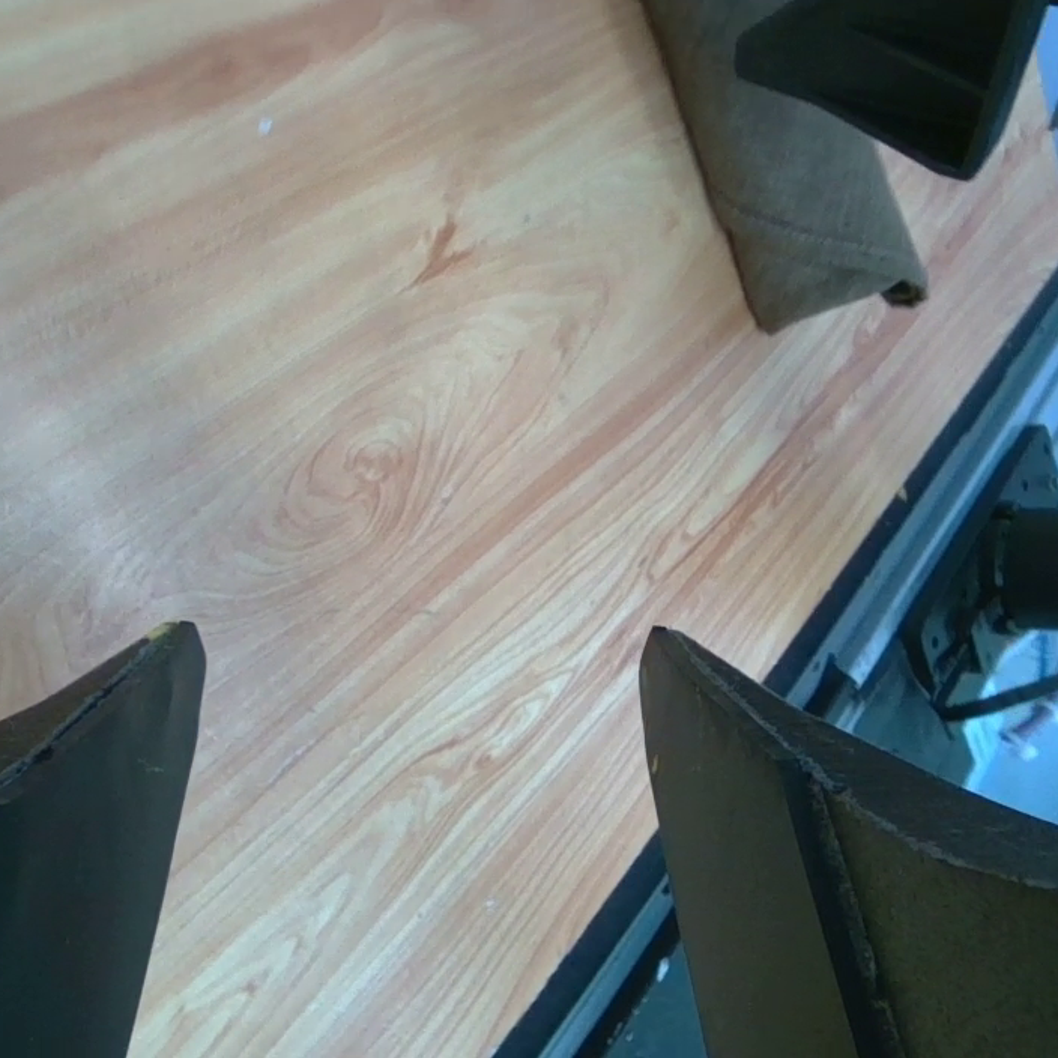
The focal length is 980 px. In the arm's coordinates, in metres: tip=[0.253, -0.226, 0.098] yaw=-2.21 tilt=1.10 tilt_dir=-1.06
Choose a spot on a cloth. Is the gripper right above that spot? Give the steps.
Cloth: at (789, 164)
Spot straight below the gripper: (174, 635)
Offset right in the picture ≈ 0.210 m
Offset up in the picture ≈ 0.161 m
Picture right, in the arm's axes = (cos(yaw), sin(yaw)) = (cos(-2.21), sin(-2.21)) = (-0.597, -0.803)
Picture up, in the arm's axes = (-sin(yaw), cos(yaw)) = (0.803, -0.597)
Move = offset right × picture right + offset up × picture up = 0.210 × (-0.597, -0.803) + 0.161 × (0.803, -0.597) = (0.004, -0.265) m
New position = tip + move = (0.253, -0.226) + (0.004, -0.265) = (0.257, -0.491) m
Distance to move = √(0.004² + (-0.265)²) = 0.265 m
Lined up (within 0.02 m)? 0.265 ≥ 0.02, so no
